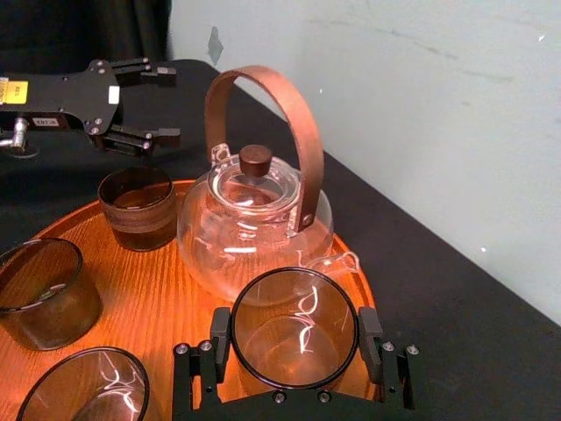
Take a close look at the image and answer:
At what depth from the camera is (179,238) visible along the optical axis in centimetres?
30.7

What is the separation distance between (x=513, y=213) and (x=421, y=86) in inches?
6.16

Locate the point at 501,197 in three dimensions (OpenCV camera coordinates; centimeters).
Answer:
(21.0, -1.7, 32.8)

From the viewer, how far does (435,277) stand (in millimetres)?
352

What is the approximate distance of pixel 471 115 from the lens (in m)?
0.326

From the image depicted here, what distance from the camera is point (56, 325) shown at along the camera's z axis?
0.250 meters

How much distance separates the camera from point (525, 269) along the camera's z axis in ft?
1.091

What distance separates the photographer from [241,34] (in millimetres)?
619

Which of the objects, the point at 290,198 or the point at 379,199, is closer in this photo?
the point at 290,198

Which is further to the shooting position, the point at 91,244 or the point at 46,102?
the point at 91,244

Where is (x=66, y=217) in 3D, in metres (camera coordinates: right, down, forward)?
(-0.224, 0.002, 0.355)

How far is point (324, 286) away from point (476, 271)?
0.248 m

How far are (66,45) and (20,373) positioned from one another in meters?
0.839

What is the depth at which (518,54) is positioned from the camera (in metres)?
0.278

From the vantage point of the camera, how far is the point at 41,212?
1.254 ft

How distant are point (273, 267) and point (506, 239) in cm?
23.8

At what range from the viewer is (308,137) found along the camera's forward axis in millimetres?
217

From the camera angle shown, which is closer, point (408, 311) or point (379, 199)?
point (408, 311)

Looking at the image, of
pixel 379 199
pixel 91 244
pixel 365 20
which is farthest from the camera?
pixel 379 199

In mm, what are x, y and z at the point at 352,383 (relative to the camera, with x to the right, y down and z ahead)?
(53, 128, 261)

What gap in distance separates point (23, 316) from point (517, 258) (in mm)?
419

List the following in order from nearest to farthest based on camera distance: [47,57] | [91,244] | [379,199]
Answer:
1. [91,244]
2. [379,199]
3. [47,57]

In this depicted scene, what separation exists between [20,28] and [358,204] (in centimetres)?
82.8
